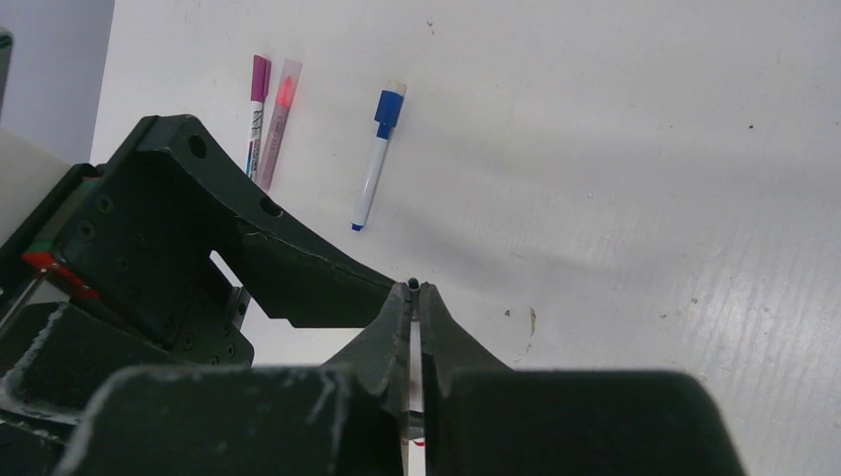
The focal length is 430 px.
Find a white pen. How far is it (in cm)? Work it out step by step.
Position in the image: (393, 94)
Edge pixels: (354, 230), (396, 81)
Apparent size = sqrt((396 - 354)**2 + (230 - 81)**2) = 155 px
Physical size ~ 11.5 cm
Depth = focal length * physical size / apparent size = 430 * 11.5 / 155 = 31.9 cm
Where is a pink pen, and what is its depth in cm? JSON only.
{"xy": [290, 73], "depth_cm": 36.9}
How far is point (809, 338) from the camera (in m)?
0.20
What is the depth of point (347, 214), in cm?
33.6
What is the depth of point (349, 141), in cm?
33.7
